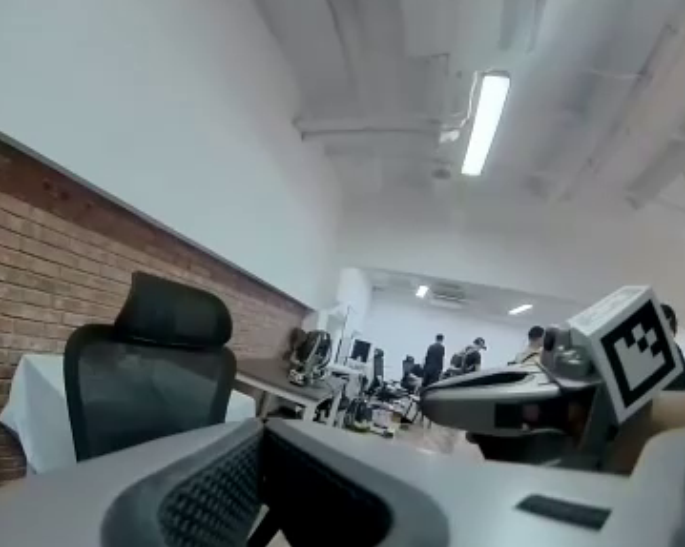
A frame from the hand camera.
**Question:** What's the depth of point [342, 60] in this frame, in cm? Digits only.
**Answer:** 192.9

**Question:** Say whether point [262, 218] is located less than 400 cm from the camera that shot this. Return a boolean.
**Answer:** true

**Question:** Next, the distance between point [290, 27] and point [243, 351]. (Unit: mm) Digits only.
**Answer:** 2467

